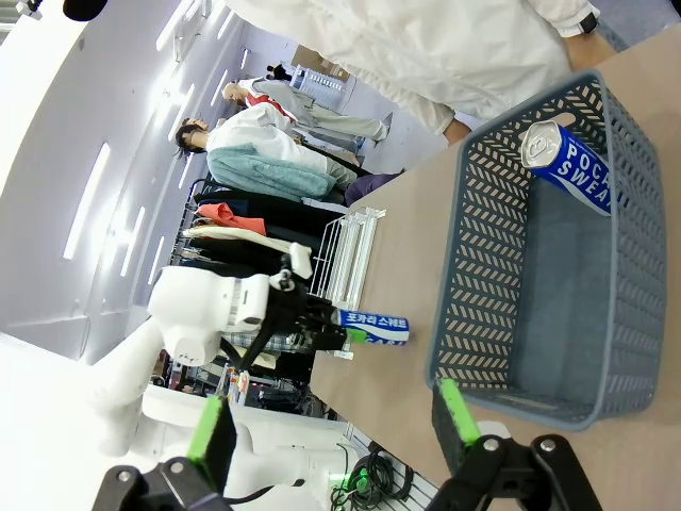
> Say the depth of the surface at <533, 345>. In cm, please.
43.7
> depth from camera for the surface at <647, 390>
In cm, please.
26.0
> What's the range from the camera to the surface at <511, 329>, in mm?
467
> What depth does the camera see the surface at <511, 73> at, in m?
0.541
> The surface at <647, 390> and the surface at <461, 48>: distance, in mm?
533
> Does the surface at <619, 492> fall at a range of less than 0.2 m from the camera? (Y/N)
N.
